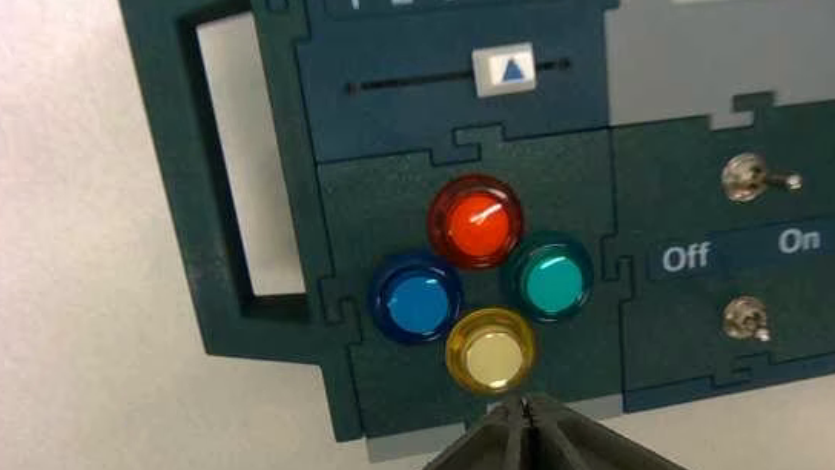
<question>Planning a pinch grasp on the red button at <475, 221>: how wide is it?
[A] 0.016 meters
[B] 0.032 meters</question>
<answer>B</answer>
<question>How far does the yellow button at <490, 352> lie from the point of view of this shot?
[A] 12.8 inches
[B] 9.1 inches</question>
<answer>B</answer>
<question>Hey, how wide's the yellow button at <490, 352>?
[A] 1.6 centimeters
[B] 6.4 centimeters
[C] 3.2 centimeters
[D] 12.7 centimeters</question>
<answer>C</answer>
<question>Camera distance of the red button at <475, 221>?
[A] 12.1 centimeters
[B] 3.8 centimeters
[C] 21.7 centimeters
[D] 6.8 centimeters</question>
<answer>C</answer>
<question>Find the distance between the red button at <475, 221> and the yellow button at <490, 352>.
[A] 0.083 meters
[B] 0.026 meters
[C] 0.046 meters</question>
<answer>C</answer>
